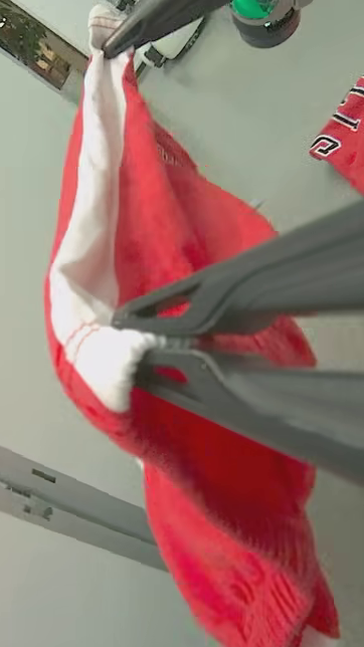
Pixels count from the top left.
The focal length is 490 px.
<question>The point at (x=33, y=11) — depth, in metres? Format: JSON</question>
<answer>{"answer_m": 2.806}</answer>
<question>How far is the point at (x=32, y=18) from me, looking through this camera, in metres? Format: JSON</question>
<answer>{"answer_m": 2.823}</answer>
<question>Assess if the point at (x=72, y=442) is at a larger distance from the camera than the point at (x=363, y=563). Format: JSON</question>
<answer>{"answer": true}</answer>
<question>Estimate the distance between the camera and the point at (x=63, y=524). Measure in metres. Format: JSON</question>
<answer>{"answer_m": 0.534}</answer>
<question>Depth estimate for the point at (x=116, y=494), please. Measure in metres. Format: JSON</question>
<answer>{"answer_m": 0.611}</answer>
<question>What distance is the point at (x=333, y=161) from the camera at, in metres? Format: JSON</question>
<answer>{"answer_m": 0.576}</answer>
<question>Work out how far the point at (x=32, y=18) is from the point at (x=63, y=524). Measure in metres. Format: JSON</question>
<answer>{"answer_m": 3.118}</answer>
